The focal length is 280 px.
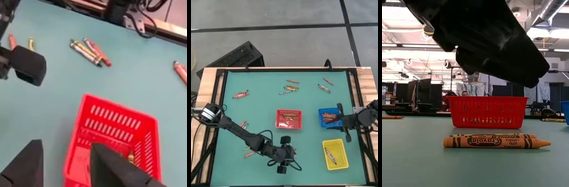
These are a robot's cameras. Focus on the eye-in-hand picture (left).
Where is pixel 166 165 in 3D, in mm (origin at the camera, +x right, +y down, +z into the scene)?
(109, 110, 441)

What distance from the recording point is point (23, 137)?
1.247 ft

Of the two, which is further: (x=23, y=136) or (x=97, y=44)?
(x=97, y=44)

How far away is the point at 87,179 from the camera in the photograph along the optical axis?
363 millimetres

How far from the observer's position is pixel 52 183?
0.343 meters

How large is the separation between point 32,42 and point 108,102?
0.242 meters

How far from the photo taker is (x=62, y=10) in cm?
74.2

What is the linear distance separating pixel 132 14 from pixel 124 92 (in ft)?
1.132

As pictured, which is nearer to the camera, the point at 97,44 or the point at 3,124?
the point at 3,124

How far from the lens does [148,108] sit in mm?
536

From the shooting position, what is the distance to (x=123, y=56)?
25.87 inches

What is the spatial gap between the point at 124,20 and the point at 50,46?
0.260m

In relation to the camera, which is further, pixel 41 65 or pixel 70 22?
pixel 70 22

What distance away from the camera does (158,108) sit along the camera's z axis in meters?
0.548

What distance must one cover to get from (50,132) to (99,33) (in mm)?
371

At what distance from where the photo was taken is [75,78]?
533 mm

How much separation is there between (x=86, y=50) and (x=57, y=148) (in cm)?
28.5

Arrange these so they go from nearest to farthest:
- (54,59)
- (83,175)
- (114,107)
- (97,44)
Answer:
(83,175) < (114,107) < (54,59) < (97,44)

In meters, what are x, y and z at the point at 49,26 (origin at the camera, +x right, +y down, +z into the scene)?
(-0.106, -0.157, 0.650)

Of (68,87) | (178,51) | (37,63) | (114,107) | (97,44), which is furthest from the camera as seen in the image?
(178,51)

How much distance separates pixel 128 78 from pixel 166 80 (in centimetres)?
9.5

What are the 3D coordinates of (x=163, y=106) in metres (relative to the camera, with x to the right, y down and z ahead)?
(0.130, 0.025, 0.559)

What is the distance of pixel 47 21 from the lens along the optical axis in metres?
0.665
